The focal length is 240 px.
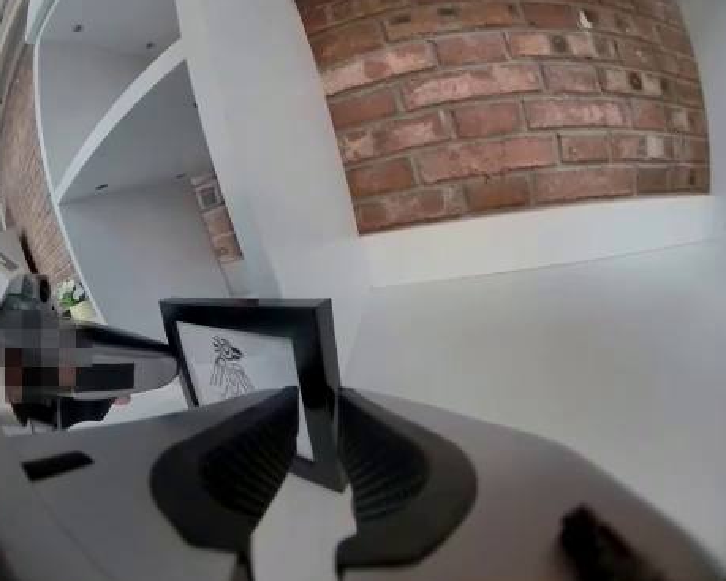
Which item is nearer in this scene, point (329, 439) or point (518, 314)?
point (329, 439)

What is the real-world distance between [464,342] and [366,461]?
166 millimetres

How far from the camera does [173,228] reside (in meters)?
0.29

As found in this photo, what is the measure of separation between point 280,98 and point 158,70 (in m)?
0.09

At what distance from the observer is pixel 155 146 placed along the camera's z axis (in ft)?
0.47

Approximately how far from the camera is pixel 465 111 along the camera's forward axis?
1.018 feet

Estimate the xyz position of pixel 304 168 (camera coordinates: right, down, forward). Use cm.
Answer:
(-4.3, -9.5, 16.8)

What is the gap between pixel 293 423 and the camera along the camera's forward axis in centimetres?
10.2

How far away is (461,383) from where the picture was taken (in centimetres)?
18.2

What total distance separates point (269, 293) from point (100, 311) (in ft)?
0.86

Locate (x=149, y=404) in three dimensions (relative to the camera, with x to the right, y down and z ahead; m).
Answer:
(-0.225, 0.133, 0.186)

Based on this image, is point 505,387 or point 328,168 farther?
point 328,168

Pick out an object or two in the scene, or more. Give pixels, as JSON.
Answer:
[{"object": "white shelf floor", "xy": [563, 344]}]

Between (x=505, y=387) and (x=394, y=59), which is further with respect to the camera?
(x=394, y=59)

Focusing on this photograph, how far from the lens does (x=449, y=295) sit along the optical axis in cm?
30.4

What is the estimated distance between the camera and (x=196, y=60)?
0.218 feet

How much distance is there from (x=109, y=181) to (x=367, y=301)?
35.4 cm

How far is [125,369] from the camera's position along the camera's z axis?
0.338 feet
